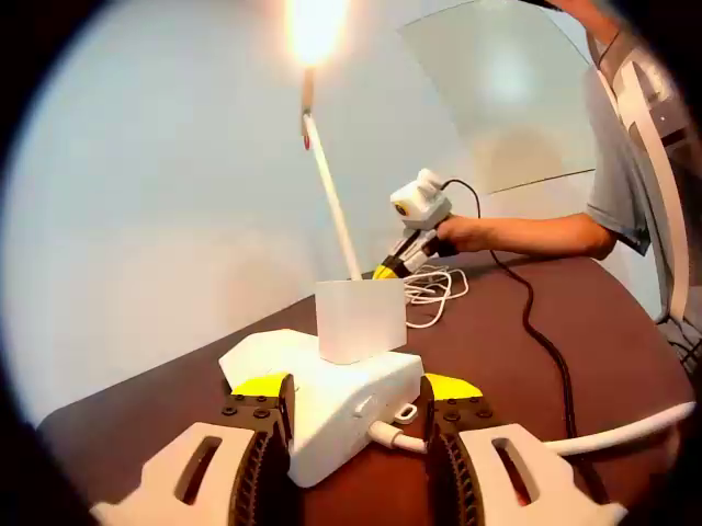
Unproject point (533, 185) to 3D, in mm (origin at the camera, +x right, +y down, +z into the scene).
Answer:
(502, -239, 490)

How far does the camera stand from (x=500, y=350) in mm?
141

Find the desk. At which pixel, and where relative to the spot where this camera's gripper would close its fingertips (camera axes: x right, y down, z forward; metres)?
[517, 329], offset (0.136, 0.000, 0.032)

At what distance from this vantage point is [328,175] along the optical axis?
0.385 meters

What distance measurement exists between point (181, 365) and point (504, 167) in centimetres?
90.4

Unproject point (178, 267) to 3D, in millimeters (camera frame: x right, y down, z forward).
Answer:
(-401, -3, 404)

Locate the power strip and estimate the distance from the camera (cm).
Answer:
[328, 400], 9.8 cm

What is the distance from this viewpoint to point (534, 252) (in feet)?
0.951

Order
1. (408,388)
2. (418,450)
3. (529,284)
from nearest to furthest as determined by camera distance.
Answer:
(418,450) → (408,388) → (529,284)

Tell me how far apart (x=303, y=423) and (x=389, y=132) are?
813 millimetres

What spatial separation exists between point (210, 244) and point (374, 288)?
496 mm

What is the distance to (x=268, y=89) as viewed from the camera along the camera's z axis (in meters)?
0.660

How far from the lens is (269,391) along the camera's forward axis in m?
0.078

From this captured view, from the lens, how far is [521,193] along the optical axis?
1.701 feet

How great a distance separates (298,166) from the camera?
74.0cm

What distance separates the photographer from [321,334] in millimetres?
143

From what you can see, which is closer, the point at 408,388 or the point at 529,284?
the point at 408,388

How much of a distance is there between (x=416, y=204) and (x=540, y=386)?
0.891 ft

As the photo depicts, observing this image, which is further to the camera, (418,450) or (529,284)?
(529,284)
